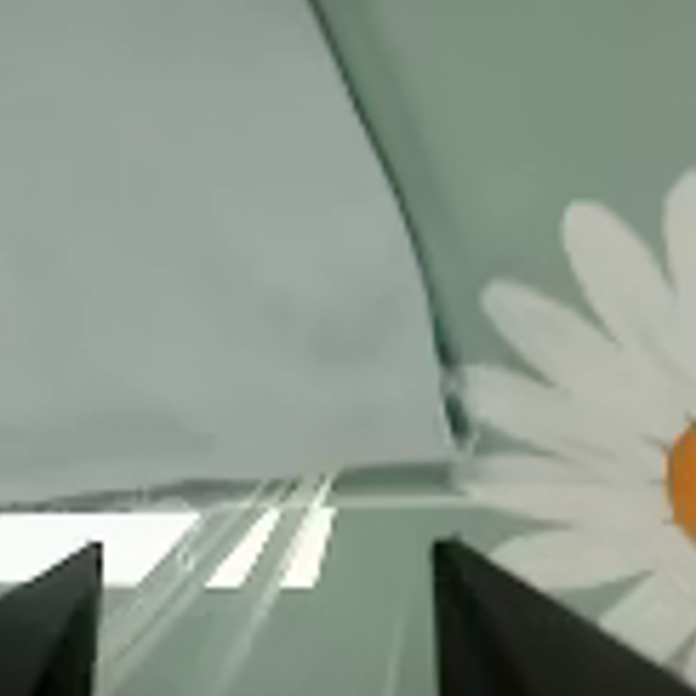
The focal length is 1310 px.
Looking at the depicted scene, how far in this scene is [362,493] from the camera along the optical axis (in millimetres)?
275

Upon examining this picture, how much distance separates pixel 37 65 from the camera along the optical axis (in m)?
0.257

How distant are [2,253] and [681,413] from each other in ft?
0.482

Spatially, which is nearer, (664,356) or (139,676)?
(664,356)

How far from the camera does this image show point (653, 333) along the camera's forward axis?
23.0cm

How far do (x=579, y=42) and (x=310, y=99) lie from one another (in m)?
0.050

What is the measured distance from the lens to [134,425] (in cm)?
29.3

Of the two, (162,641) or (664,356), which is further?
(162,641)

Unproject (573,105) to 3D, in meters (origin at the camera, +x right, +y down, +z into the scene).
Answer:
(0.037, -0.040, 0.218)

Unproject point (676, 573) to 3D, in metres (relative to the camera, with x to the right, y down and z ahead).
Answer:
(0.061, 0.042, 0.250)

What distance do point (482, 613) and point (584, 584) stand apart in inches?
3.78

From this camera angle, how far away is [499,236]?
0.767 ft

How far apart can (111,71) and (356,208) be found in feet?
0.183

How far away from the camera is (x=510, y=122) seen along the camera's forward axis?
22.3 centimetres

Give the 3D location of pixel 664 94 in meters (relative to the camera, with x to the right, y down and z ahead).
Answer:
(0.050, -0.040, 0.211)

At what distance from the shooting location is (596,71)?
214mm

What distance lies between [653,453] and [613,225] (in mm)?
44

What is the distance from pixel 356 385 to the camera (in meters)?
0.262

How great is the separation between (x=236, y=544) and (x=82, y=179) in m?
0.091

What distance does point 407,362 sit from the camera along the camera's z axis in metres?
0.254

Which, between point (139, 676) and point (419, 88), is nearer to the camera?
point (419, 88)
